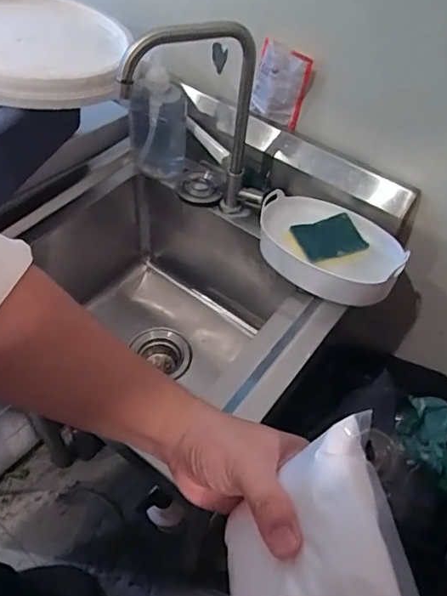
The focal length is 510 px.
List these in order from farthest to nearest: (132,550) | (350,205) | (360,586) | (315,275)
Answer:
(132,550) → (350,205) → (315,275) → (360,586)

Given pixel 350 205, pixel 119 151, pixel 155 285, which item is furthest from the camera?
pixel 155 285

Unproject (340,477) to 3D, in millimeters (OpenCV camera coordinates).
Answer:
(71, 109, 311)

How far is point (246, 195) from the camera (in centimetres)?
79.8

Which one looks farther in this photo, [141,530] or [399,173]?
[141,530]

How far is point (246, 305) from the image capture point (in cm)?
92.0

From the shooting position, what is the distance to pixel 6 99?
604mm

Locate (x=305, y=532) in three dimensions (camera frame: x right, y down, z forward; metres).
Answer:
(0.048, 0.137, 0.299)

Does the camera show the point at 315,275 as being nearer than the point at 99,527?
Yes

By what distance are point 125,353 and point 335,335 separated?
2.164 feet

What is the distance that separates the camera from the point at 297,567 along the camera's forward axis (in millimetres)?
294

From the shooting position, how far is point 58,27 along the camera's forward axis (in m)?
0.78

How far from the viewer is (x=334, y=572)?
0.899ft

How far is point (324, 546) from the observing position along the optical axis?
0.29m

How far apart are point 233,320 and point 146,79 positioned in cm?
43.7

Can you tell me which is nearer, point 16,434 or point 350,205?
point 350,205

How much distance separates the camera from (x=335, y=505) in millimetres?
301

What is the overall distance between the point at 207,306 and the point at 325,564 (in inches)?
27.96

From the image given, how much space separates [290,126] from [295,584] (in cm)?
64.9

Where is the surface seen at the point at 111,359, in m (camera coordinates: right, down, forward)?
(-0.084, 0.046, 0.383)

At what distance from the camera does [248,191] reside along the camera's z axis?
0.79m

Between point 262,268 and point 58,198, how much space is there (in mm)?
360

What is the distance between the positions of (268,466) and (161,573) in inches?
38.59
